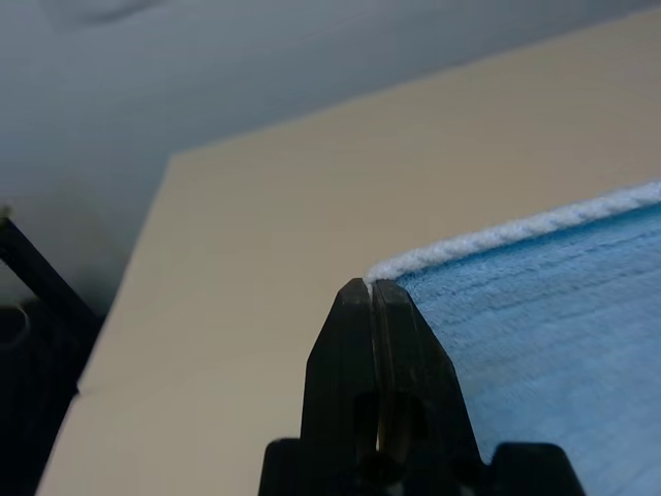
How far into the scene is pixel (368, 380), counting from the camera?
7.9 cm.
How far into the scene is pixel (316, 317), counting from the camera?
42.5 cm.
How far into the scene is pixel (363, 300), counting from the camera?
10.4 cm.
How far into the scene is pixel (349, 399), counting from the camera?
7.5 cm.
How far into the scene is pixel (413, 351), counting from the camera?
8.6 cm.
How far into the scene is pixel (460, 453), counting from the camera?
6.5 cm.
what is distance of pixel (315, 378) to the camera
8.1 cm.
